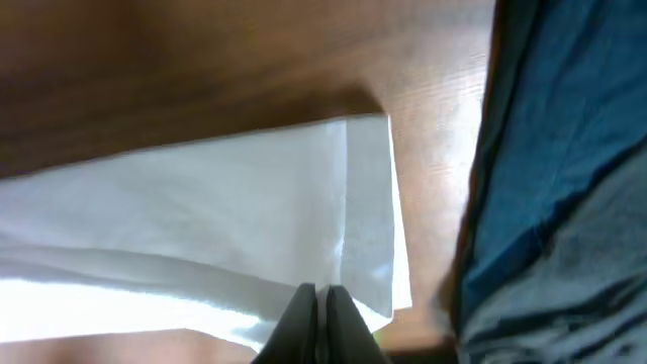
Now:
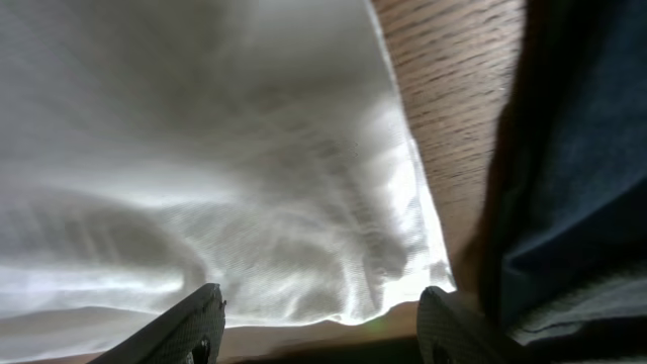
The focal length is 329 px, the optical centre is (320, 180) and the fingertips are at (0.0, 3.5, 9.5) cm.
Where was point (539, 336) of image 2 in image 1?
[478, 327]
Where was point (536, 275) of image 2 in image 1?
[476, 290]
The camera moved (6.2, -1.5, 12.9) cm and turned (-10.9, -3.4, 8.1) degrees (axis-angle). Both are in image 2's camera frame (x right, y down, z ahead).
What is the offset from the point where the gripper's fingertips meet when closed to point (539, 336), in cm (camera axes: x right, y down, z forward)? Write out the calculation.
Same point in image 1: (478, 327)
Lens distortion: small
Corrected for the turn = (478, 327) rotated by (10.9, 3.4, -8.1) degrees = (507, 237)
Shift in y = 237 - 336 = -99 px
Pixels from centre = 237 - 180 = 57 px
Depth = (focal length * move down - pixels from centre * move ahead) / shift = (329 * (-1.5) - 57 * 12.9) / (-99) = (-493.5 - 735.3) / (-99) = -1228.8 / (-99) = 12.4 cm
Right of the camera = (x - centre x) * depth / focal length = (539 - 320) * 12.4 / 329 = 8.3 cm
Down from the camera = (y - centre y) * depth / focal length = (336 - 180) * 12.4 / 329 = 5.9 cm
From the fingertips = (right, down, depth) - fingertips = (8.3, 5.9, 12.4) - (0.0, 3.5, 9.5) = (8.3, 2.4, 2.9) cm
Between the fingers? no
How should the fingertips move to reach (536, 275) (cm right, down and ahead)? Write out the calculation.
Same point in image 1: (476, 290)
Lens distortion: small
Corrected for the turn = (476, 290) rotated by (10.9, 3.4, -8.1) degrees = (504, 202)
Shift in y = 202 - 275 = -73 px
Pixels from centre = 202 - 180 = 22 px
Depth = (focal length * move down - pixels from centre * move ahead) / shift = (329 * (-1.5) - 22 * 12.9) / (-73) = (-493.5 - 283.8) / (-73) = -777.3 / (-73) = 10.6 cm
Right of the camera = (x - centre x) * depth / focal length = (536 - 320) * 10.6 / 329 = 7.0 cm
Down from the camera = (y - centre y) * depth / focal length = (275 - 180) * 10.6 / 329 = 3.1 cm
From the fingertips = (right, down, depth) - fingertips = (7.0, 3.1, 10.6) - (0.0, 3.5, 9.5) = (7.0, -0.4, 1.1) cm
Between the fingers? no
